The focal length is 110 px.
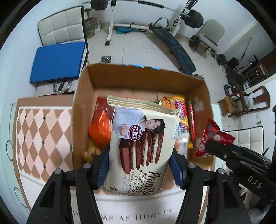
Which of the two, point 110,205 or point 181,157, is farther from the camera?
point 110,205

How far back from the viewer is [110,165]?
88 millimetres

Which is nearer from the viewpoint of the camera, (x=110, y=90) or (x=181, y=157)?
(x=181, y=157)

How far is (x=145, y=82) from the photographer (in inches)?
11.69

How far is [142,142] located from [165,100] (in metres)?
0.236

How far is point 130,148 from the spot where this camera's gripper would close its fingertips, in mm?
43

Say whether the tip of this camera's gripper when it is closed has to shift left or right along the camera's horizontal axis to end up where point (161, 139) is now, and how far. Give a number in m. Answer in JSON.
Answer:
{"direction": "right", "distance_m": 0.020}

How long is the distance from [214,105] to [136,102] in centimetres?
47.3

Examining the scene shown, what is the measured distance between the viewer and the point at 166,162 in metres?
0.092

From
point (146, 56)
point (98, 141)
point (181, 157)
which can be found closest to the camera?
point (181, 157)

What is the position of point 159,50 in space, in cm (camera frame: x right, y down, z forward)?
(30.8, -100.1, 136.0)

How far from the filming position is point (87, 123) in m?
0.258

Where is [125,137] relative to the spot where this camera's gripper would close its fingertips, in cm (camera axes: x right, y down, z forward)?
(-1.1, -1.7, -4.2)

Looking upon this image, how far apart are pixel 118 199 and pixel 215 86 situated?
2.064 meters

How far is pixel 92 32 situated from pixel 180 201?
2.055 metres

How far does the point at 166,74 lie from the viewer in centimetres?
25.3

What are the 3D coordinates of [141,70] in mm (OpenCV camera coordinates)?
(8, -112, 240)

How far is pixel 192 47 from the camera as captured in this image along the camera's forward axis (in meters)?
1.532

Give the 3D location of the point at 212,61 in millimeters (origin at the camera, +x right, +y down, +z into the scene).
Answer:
(1634, -1230, 1678)

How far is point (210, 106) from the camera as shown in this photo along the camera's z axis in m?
0.248

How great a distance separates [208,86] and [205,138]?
5.697 ft

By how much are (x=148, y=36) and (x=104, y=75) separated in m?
1.727

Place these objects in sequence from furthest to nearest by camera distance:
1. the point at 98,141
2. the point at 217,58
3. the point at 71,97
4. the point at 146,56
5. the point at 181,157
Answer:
1. the point at 217,58
2. the point at 146,56
3. the point at 71,97
4. the point at 98,141
5. the point at 181,157

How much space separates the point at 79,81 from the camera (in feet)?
0.653

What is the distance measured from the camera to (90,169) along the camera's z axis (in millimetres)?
68

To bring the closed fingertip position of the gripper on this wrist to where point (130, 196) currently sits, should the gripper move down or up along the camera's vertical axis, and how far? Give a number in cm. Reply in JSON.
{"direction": "down", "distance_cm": 21.1}

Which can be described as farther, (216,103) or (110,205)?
(216,103)
